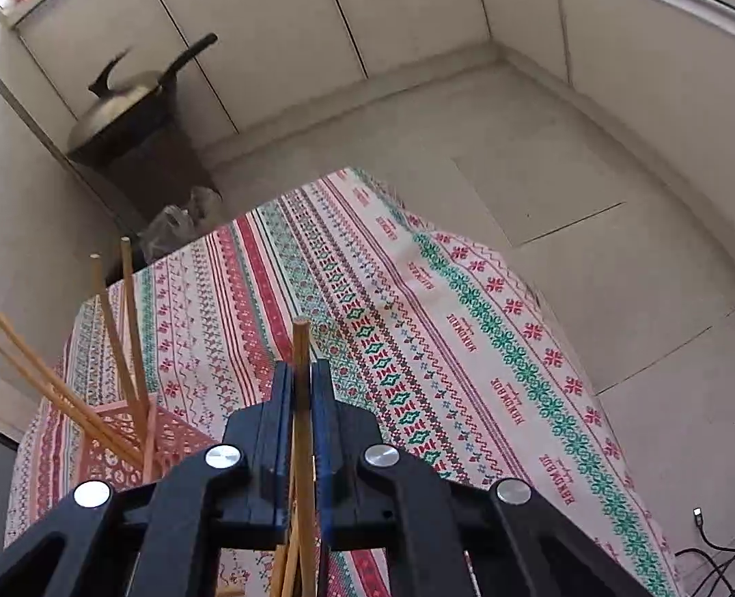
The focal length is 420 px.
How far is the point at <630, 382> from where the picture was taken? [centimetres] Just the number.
50.1

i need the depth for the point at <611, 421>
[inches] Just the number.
18.9

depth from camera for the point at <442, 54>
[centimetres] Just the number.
105.8

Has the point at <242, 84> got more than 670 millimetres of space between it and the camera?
yes

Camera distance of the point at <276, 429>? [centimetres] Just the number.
8.9

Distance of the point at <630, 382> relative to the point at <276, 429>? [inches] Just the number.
22.7

